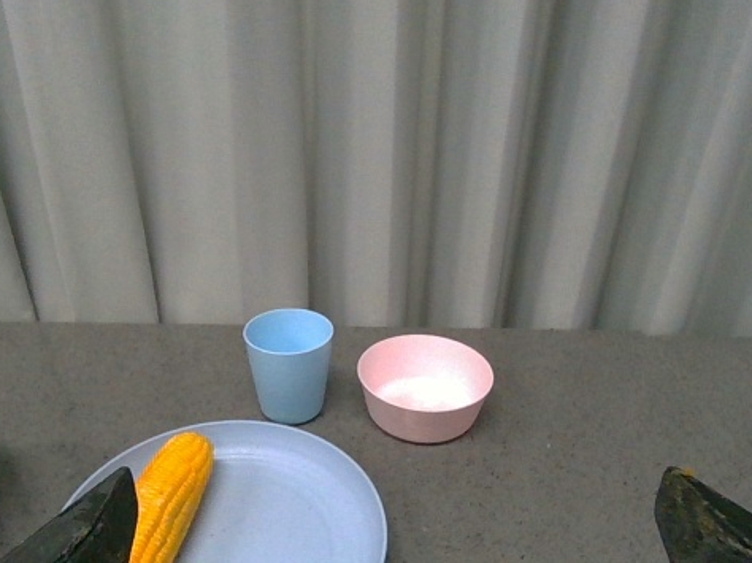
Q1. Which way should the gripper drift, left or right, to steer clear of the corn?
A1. Right.

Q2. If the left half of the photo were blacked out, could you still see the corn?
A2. No.

